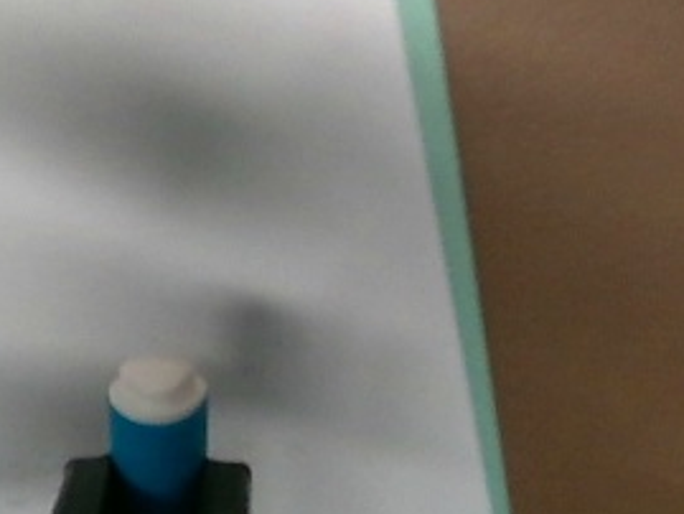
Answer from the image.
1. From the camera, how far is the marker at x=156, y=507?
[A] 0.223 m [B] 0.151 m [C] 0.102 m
B
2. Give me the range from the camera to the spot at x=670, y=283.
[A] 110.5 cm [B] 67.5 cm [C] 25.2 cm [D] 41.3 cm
C
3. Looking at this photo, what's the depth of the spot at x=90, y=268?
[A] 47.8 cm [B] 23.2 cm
B
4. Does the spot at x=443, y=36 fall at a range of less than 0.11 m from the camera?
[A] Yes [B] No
B
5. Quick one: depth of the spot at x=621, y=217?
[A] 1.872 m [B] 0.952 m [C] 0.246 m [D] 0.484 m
C
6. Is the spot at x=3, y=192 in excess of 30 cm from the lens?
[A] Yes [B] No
B
